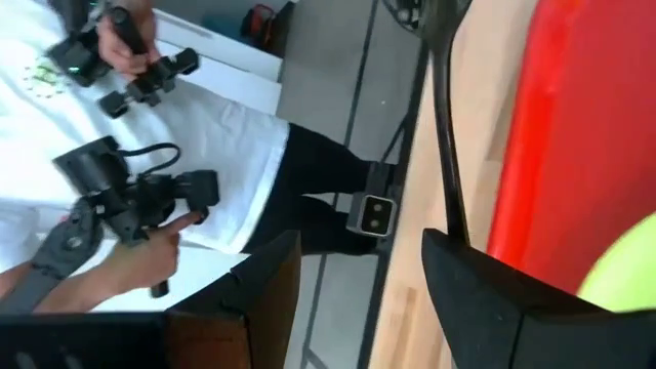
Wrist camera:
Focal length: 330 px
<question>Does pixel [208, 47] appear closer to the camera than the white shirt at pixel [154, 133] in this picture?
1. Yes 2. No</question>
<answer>2. No</answer>
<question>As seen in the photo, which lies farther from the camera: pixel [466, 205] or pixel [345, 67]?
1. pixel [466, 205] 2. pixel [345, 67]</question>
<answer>2. pixel [345, 67]</answer>
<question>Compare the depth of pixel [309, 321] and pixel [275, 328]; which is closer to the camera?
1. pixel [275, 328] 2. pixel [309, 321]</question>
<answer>1. pixel [275, 328]</answer>
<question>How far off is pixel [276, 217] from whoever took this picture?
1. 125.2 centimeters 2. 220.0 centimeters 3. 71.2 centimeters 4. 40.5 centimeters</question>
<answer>3. 71.2 centimeters</answer>
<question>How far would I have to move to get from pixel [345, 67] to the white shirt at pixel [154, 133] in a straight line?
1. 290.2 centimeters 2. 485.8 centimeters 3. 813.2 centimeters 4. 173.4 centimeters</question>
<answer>4. 173.4 centimeters</answer>
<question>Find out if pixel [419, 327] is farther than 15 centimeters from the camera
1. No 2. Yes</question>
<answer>2. Yes</answer>
